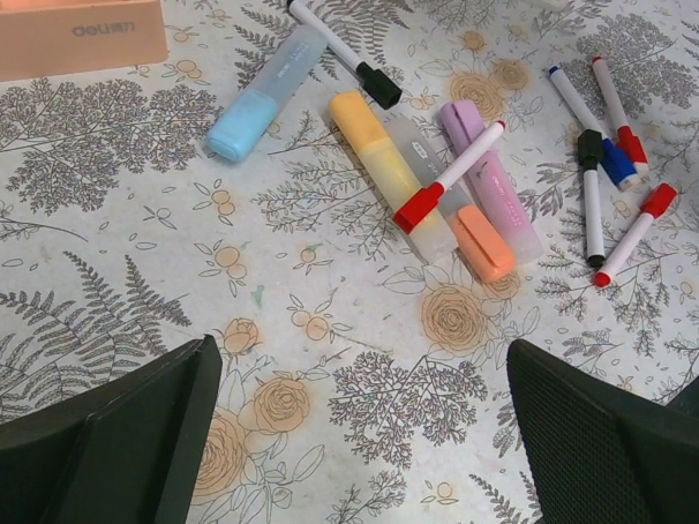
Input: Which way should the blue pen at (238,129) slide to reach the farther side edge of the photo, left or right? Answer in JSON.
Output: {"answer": "right"}
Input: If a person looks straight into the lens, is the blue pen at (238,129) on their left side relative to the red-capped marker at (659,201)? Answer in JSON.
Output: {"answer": "no"}
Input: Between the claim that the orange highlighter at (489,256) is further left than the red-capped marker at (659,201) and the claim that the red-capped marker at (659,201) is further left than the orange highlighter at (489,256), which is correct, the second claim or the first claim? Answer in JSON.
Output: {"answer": "the first claim"}
